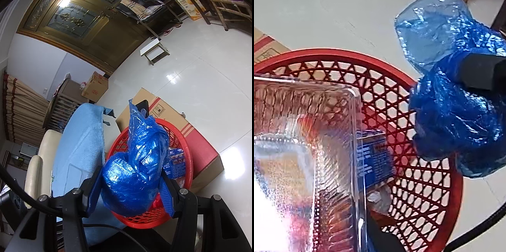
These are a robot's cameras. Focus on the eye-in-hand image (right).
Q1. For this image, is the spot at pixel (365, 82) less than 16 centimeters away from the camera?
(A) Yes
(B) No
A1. (B)

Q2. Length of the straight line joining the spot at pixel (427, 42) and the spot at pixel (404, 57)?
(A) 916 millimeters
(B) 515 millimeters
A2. (A)

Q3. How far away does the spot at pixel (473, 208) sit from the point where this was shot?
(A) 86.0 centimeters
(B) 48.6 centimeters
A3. (A)

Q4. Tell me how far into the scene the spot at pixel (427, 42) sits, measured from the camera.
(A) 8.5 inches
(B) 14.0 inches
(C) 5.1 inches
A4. (A)

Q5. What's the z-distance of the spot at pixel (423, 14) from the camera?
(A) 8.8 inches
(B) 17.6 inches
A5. (A)

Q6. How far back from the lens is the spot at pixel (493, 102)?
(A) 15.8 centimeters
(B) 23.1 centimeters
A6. (A)

